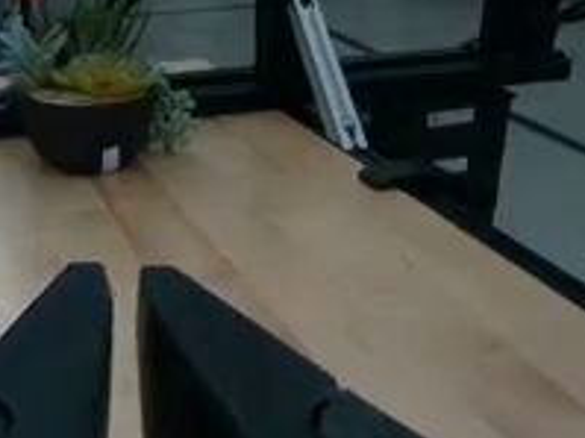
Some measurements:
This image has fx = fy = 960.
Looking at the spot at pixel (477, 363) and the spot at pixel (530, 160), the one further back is the spot at pixel (530, 160).
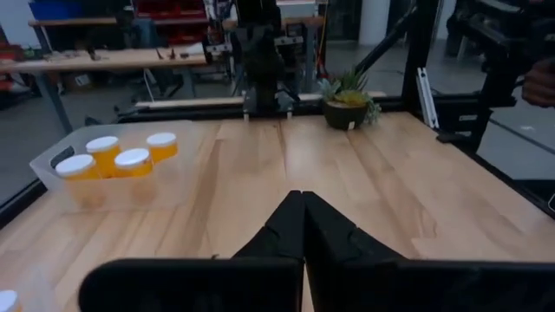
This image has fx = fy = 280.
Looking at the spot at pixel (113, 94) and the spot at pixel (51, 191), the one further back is the spot at pixel (113, 94).
